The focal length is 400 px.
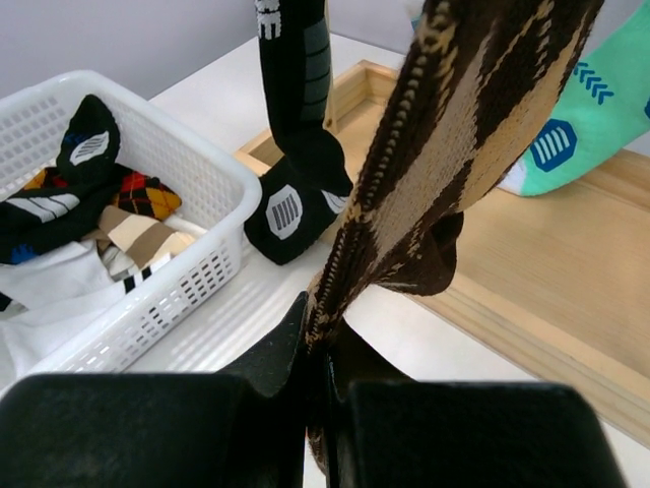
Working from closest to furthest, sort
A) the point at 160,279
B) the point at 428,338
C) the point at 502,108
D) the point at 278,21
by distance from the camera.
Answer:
the point at 502,108, the point at 278,21, the point at 160,279, the point at 428,338

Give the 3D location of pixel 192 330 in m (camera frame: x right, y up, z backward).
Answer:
(-0.120, -0.076, -0.360)

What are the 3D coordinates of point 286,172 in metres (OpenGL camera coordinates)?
(-0.034, 0.067, -0.356)

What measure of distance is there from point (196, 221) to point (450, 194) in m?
0.358

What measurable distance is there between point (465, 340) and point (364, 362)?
0.274 meters

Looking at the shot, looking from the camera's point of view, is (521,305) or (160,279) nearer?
(160,279)

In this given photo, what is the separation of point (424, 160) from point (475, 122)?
0.020 m

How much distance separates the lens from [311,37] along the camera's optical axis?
19.0cm

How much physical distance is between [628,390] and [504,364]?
0.270ft

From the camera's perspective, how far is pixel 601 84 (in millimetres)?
354

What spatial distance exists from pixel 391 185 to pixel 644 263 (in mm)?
402

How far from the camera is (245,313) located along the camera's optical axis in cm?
36.6

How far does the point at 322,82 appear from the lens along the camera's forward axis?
0.217 m

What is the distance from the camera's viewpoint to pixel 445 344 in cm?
33.0

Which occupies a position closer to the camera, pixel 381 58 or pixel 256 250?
pixel 256 250

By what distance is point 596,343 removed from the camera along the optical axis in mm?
314

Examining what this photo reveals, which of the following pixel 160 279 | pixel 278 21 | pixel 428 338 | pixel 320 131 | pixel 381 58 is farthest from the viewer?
pixel 381 58

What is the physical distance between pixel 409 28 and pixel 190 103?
0.356 m

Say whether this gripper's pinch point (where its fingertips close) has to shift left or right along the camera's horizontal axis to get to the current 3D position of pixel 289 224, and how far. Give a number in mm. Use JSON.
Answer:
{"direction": "left", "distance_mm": 28}

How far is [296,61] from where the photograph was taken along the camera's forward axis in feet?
0.642

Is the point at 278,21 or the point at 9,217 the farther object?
the point at 9,217

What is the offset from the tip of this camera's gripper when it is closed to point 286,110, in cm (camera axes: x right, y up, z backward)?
(-1.7, 9.5, -6.7)

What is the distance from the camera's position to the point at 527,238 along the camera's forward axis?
382mm

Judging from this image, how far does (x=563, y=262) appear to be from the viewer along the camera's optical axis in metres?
0.361

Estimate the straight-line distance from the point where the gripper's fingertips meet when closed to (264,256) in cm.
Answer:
26.1

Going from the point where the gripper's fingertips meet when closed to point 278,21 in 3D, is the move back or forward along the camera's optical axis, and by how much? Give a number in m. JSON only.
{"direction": "forward", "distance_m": 0.026}

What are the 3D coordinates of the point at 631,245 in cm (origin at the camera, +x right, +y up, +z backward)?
(28.4, 0.2, -36.5)
